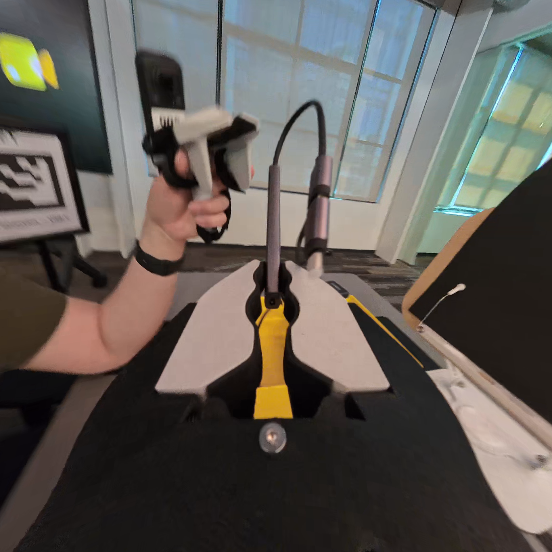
I'd like the distance from the camera to the grey table @ (191, 286). Measure in inches. -> 26.4 inches
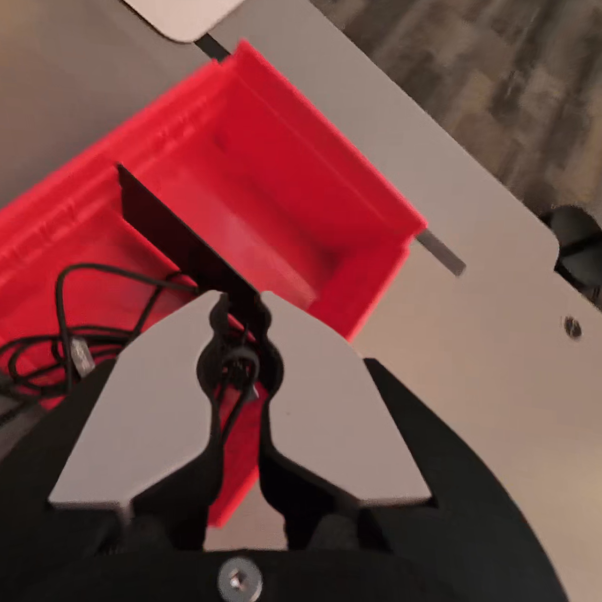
I'd like the distance from the camera to the black divider @ (180, 238). Measure in inches. -> 11.1 inches
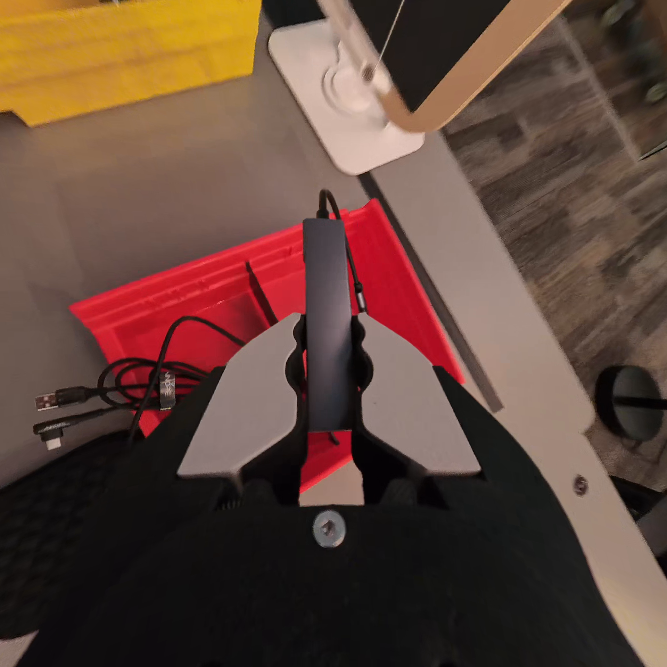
I'd like the distance from the camera to the dark grey hub @ (327, 325). Measure in inches. -> 4.8 inches
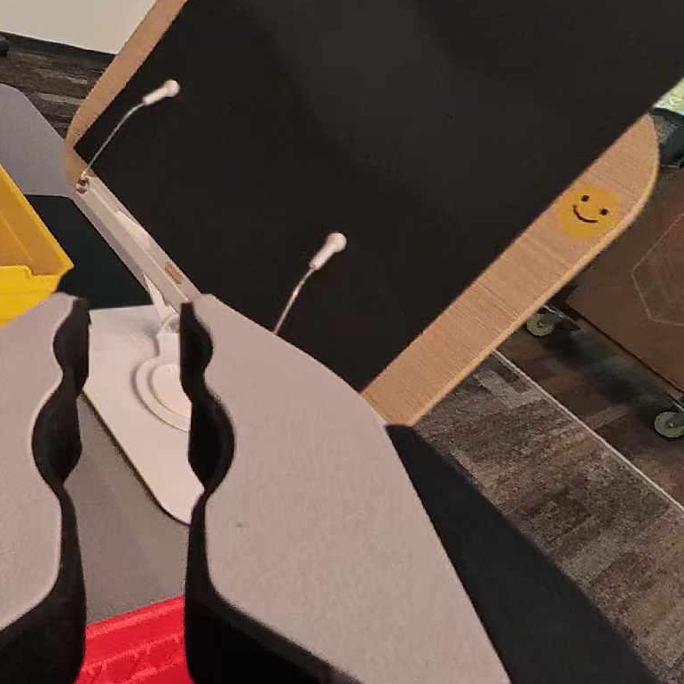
I'd like the distance from the camera to the spot at pixel (633, 611). Measure in inches. -> 82.4 inches
